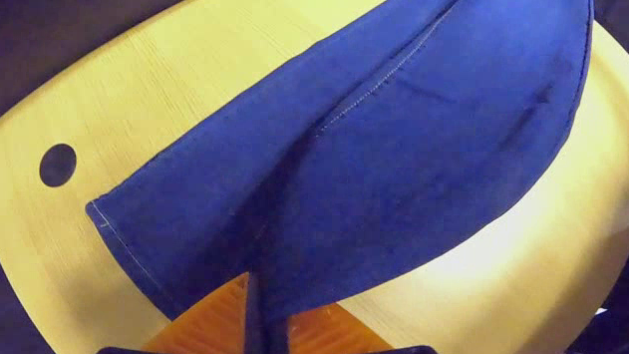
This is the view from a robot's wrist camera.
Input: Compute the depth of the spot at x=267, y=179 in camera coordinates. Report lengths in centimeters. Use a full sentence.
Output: The spot at x=267, y=179 sits 24.3 centimeters from the camera.
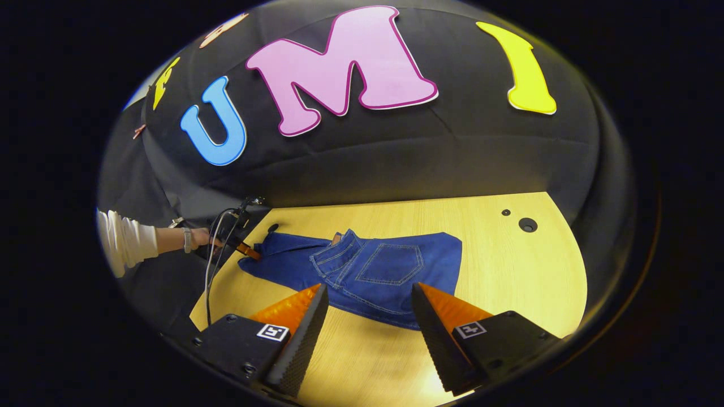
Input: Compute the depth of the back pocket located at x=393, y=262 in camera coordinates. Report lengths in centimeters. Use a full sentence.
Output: The back pocket located at x=393, y=262 sits 40.4 centimeters from the camera.
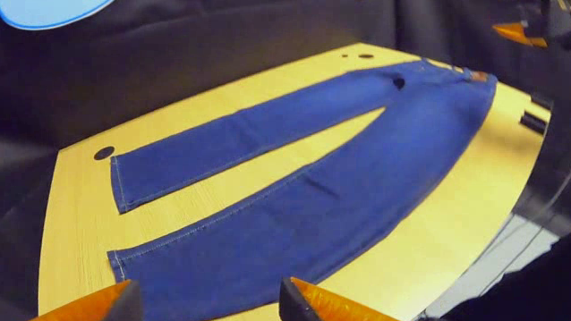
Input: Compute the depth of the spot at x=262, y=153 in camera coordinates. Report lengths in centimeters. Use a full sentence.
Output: The spot at x=262, y=153 sits 44.4 centimeters from the camera.
